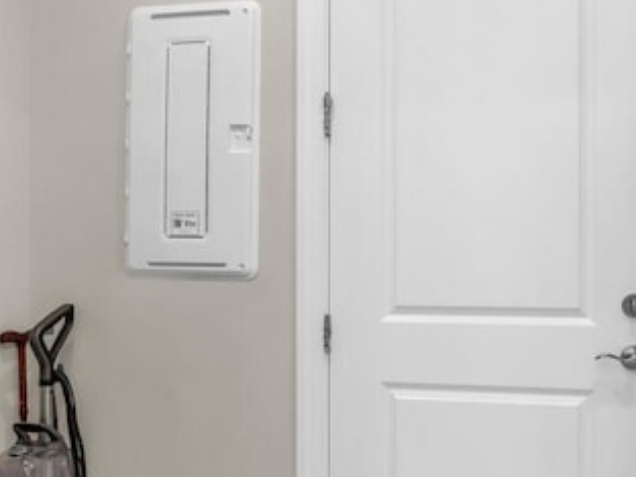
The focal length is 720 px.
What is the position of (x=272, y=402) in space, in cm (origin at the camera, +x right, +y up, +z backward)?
(-13, -49, -215)

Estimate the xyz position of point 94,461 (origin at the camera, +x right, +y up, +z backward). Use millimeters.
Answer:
(-687, -701, -2334)

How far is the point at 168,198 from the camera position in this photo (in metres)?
2.26

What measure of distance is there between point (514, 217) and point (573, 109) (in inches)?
13.0

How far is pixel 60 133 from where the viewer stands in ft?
7.95

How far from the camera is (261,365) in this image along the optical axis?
85.2 inches

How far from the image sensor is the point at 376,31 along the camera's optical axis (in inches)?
81.8

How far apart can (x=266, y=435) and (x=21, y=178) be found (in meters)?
1.12

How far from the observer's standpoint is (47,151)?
7.97 ft

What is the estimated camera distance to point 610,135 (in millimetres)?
1854

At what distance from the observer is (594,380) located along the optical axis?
6.06 ft

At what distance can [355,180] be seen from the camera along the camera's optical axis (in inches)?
82.2

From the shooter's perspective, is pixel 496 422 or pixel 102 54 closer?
pixel 496 422

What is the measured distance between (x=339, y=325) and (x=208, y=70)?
2.80 ft

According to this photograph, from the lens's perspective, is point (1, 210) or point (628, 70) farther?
point (1, 210)

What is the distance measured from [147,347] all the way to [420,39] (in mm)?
1234

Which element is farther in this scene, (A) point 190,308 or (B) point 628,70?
(A) point 190,308

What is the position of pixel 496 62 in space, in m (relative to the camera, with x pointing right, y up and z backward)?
(0.49, 0.48, -1.96)

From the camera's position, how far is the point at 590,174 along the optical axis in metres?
1.87

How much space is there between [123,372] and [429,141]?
1176 millimetres

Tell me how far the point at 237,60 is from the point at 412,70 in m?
0.53
